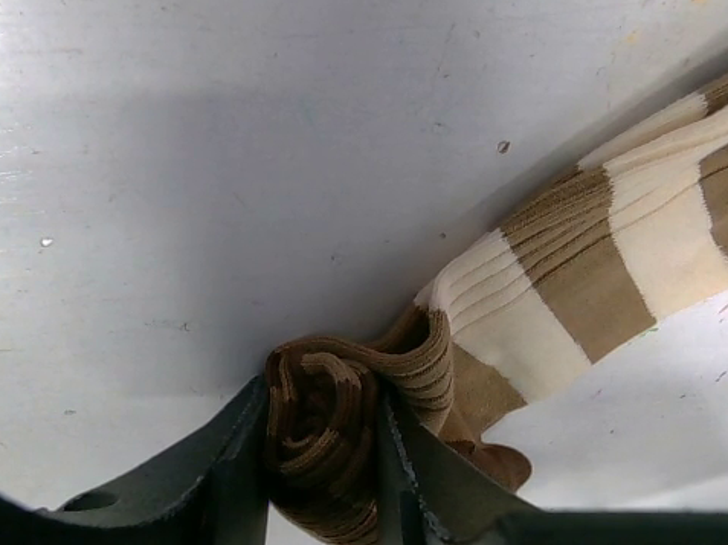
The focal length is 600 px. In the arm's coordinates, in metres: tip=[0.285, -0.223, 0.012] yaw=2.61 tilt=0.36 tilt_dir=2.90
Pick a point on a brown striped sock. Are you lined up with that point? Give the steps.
Brown striped sock: pixel (716, 194)
Spot straight below the gripper: (326, 392)
Gap right in the picture ≈ 0.095 m
Gap up in the picture ≈ 0.041 m
Picture right, in the arm's axes = (cos(yaw), sin(yaw)) = (cos(2.61), sin(2.61)) = (-0.862, 0.507)
Picture up, in the arm's axes = (-sin(yaw), cos(yaw)) = (-0.507, -0.862)
Move = gap right × picture right + gap up × picture up = 0.095 × (-0.862, 0.507) + 0.041 × (-0.507, -0.862) = (-0.103, 0.013) m
New position = tip + move = (0.285, -0.223) + (-0.103, 0.013) = (0.182, -0.210) m
Distance to move = √((-0.103)² + 0.013²) = 0.104 m
Lined up (within 0.02 m)? 0.104 ≥ 0.02, so no
